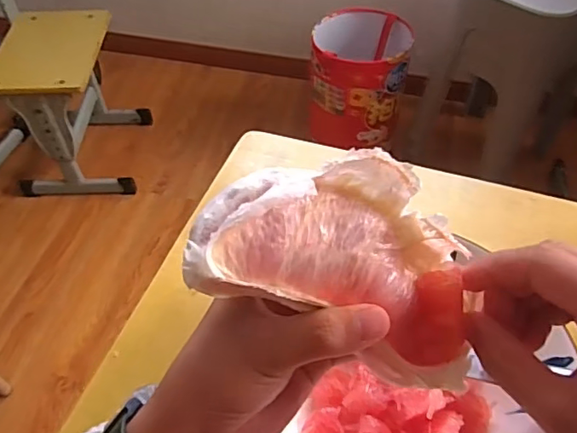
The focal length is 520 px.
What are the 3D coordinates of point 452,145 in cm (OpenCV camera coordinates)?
(48.0, -20.9, 152.2)

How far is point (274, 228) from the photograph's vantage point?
19.7 cm

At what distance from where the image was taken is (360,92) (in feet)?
4.348

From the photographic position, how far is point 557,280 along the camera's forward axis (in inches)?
7.16

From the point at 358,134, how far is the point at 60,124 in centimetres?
74.5

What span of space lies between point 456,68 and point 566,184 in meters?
0.575

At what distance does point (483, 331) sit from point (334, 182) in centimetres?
8.7

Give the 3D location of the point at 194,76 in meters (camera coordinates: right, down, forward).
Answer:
(-0.336, -0.505, 1.905)

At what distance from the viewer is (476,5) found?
112.5cm

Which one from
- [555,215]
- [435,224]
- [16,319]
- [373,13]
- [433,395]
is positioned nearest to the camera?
[435,224]

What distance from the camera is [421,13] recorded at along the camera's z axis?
148.1cm

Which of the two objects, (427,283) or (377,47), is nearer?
(427,283)

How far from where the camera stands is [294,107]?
168.8cm

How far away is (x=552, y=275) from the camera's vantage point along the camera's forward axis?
18.3 centimetres

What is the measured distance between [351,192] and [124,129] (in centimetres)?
156.0

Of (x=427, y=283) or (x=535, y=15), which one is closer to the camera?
(x=427, y=283)

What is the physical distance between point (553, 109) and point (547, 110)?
1.9 cm

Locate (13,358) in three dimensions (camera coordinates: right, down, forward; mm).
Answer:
(-616, 318, 1203)

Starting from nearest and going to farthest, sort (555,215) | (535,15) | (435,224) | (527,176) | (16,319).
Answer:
(435,224)
(555,215)
(535,15)
(16,319)
(527,176)

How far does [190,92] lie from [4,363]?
1.091 meters

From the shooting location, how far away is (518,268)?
195mm

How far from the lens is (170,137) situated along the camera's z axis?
5.751ft

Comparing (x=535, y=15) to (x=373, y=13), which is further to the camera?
(x=373, y=13)
